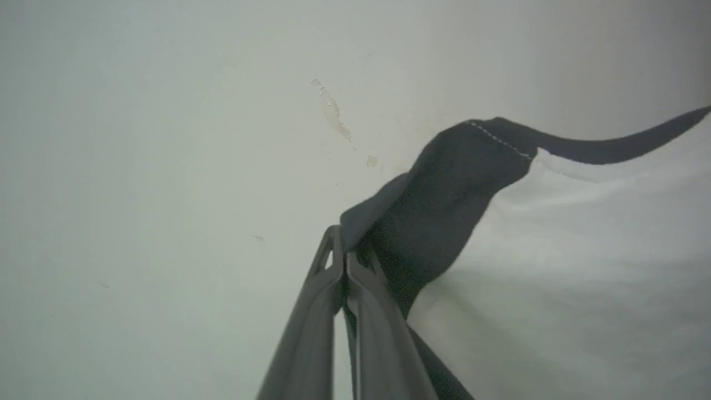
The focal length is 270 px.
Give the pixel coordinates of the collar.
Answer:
[582, 150]

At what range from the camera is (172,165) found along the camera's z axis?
0.274 m
